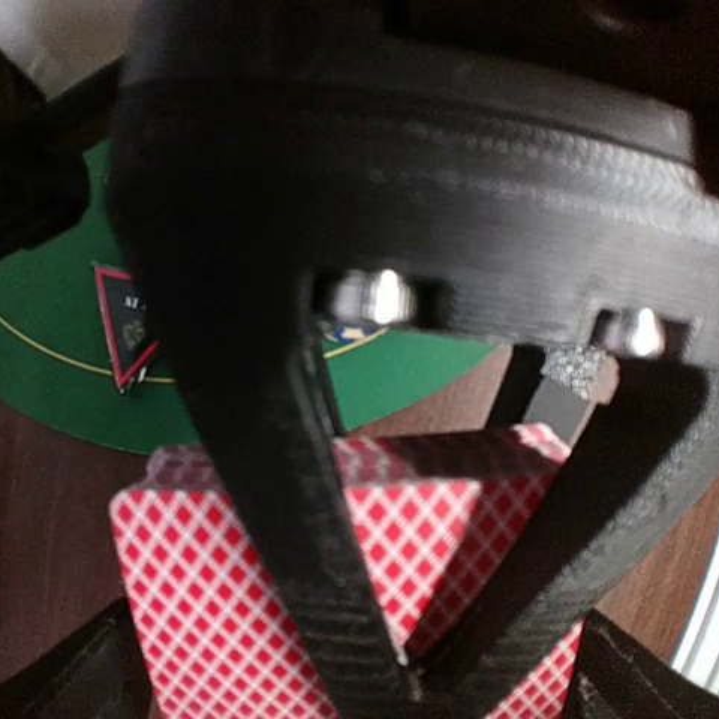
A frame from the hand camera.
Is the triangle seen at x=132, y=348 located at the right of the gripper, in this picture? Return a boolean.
False

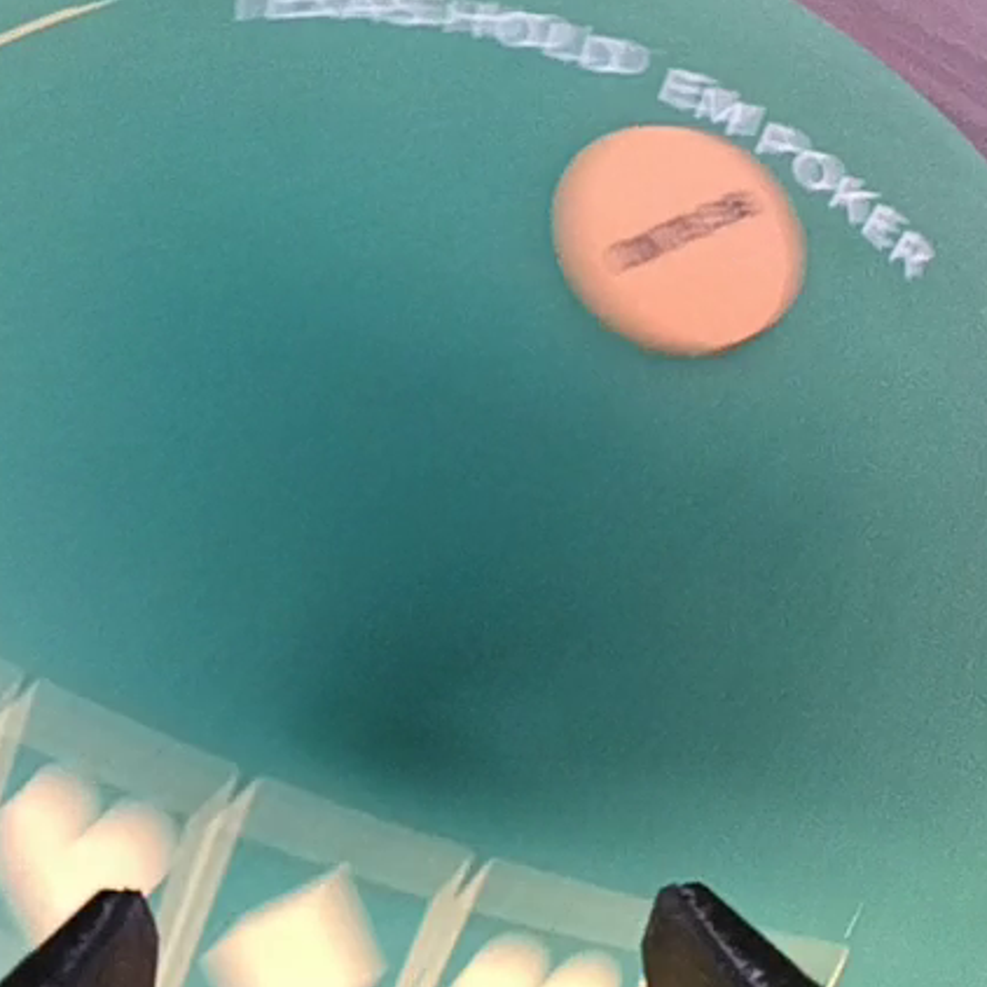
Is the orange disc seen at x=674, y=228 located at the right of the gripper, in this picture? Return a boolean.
True

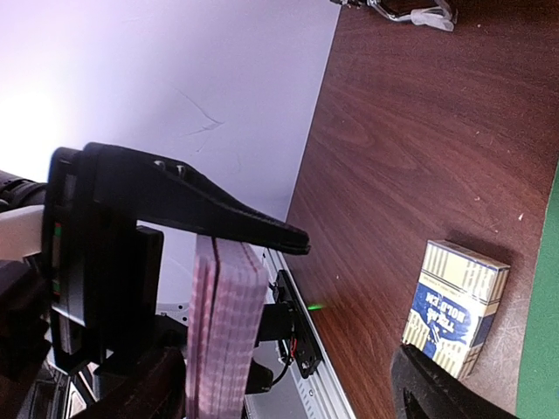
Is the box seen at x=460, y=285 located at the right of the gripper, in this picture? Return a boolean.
True

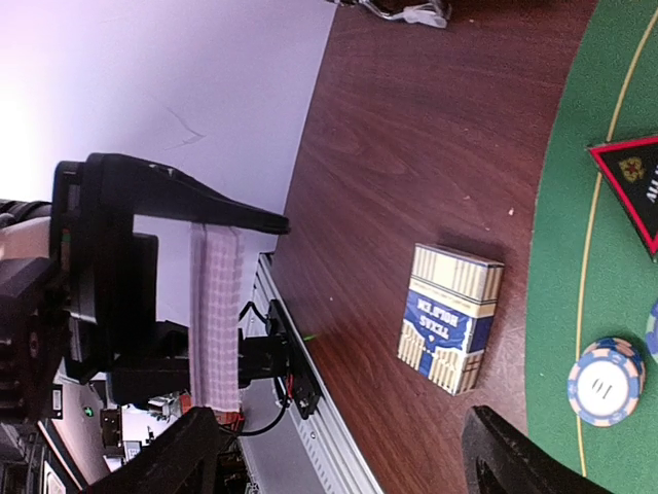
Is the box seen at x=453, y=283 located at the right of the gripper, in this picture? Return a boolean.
True

